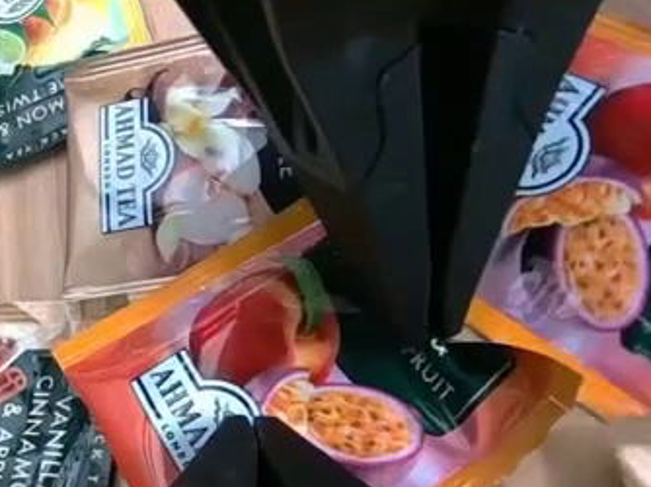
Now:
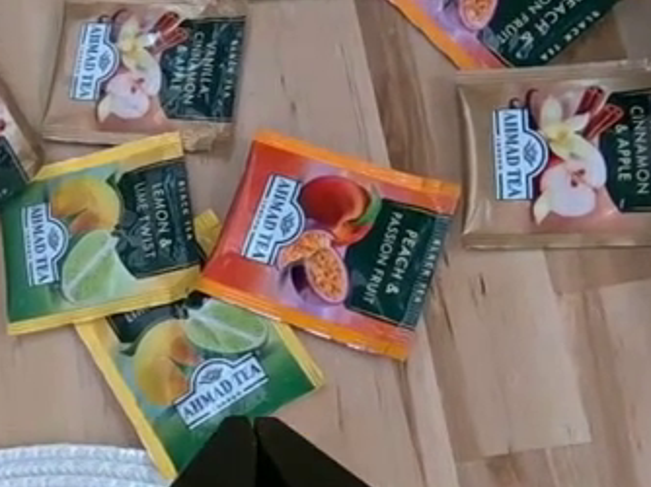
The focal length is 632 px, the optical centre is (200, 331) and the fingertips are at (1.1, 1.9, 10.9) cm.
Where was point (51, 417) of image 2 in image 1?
out of view
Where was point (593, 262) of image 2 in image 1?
out of view
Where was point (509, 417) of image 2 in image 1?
out of view
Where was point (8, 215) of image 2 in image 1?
out of view
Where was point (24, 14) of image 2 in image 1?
out of view
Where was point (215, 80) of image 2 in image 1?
[65, 476]
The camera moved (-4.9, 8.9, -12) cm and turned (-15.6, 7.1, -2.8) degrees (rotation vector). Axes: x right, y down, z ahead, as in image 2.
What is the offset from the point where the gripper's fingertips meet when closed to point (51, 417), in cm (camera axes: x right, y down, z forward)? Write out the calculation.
Same point in image 1: out of view, so can't triangulate
Depth by eye ≈ 23.1 cm
Right of the camera = (x - centre x) × depth / focal length = (51 - 200) × 23.1 / 632 = -5.4 cm
Down from the camera = (y - centre y) × depth / focal length = (417 - 331) × 23.1 / 632 = 3.1 cm
Offset = (right, down, depth) - fingertips = (-5.4, 3.1, 23.1) - (1.1, 1.9, 10.9) = (-6.5, 1.2, 12.2) cm
Between the fingers? no
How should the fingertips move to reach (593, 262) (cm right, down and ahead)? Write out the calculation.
Same point in image 1: out of view, so can't triangulate
Depth by eye ≈ 21.2 cm
Right of the camera = (x - centre x) × depth / focal length = (593 - 200) × 21.2 / 632 = 13.2 cm
Down from the camera = (y - centre y) × depth / focal length = (262 - 331) × 21.2 / 632 = -2.3 cm
Offset = (right, down, depth) - fingertips = (13.2, -2.3, 21.2) - (1.1, 1.9, 10.9) = (12.1, -4.2, 10.3) cm
Between the fingers? no
